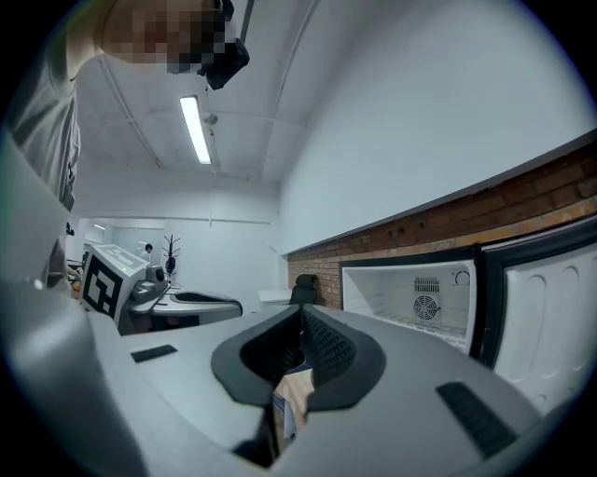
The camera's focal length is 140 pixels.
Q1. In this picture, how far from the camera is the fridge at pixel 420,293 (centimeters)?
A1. Approximately 36.4 cm.

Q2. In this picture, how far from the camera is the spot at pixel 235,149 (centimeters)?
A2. Approximately 214.1 cm.

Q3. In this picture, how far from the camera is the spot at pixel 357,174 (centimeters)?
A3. Approximately 79.8 cm.

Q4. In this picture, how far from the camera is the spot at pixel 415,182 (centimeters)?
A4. Approximately 46.5 cm.

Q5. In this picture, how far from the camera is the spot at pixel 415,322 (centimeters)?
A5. Approximately 34.2 cm.

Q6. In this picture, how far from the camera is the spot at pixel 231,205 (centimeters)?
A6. Approximately 268.1 cm.

